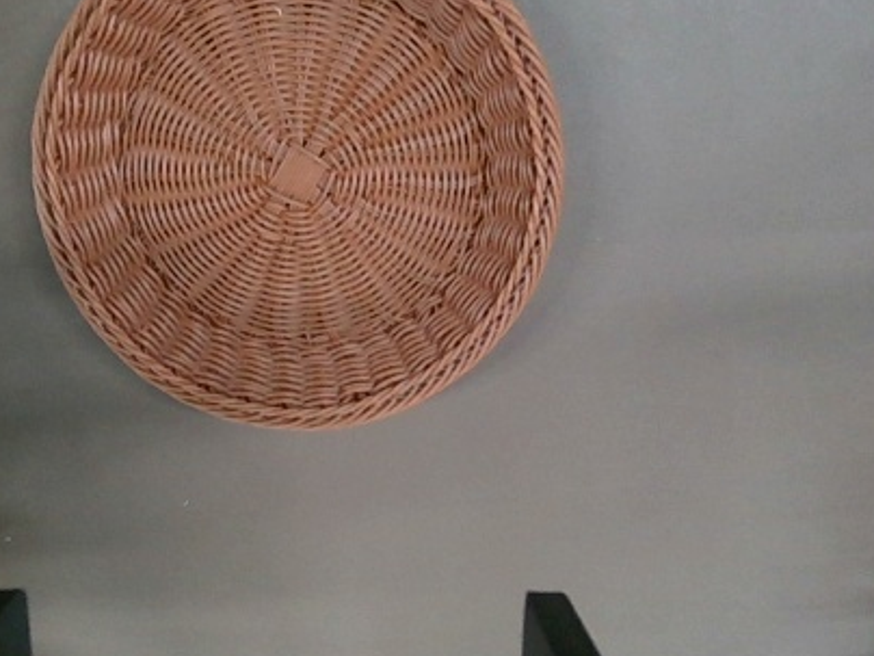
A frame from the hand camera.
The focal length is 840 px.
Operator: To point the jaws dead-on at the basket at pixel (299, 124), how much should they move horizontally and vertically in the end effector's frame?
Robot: Left 1.3cm / up 12.0cm.
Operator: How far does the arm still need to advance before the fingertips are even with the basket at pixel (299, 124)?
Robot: Around 35.7cm.
